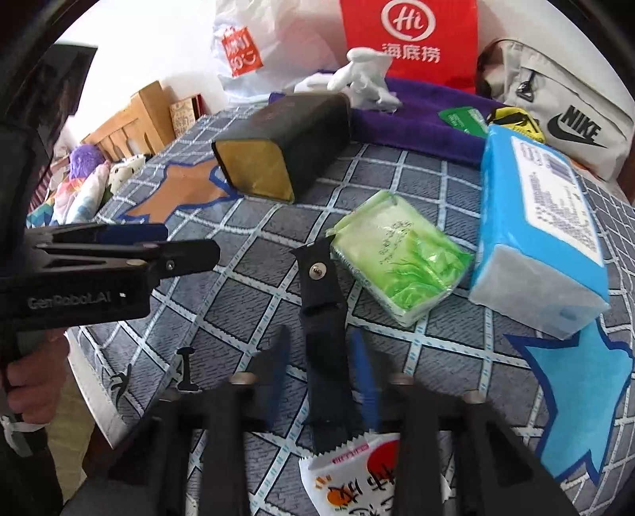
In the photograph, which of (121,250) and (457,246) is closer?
(121,250)

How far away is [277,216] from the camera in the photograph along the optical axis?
0.613ft

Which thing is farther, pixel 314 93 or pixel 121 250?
pixel 314 93

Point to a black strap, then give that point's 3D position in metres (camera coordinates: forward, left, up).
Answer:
(322, 318), at (0.122, 0.000, -0.024)

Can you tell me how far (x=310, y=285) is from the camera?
13.6 cm

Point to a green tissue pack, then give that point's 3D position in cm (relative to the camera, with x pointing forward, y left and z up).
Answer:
(401,254), at (12.6, -4.2, 0.8)

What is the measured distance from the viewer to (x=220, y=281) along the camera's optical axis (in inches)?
6.24

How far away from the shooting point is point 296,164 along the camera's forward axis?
0.564 feet

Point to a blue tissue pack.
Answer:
(544, 222)

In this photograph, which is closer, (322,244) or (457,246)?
(457,246)

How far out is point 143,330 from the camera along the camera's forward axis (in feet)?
0.478

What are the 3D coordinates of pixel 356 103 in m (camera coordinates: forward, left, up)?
(0.243, -0.041, 0.201)

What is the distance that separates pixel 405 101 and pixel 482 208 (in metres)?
0.264

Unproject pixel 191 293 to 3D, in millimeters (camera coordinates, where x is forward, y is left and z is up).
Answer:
(156, 94, -17)

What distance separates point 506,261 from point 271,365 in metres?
0.109

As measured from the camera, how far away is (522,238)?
8.4 cm

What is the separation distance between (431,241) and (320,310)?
71mm

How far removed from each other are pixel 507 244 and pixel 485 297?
0.043m

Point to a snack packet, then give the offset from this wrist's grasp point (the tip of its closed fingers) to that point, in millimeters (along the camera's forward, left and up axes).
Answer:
[353, 472], offset (-46, -13, -57)

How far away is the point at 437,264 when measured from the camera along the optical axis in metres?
0.118

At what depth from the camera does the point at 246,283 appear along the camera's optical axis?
0.511ft
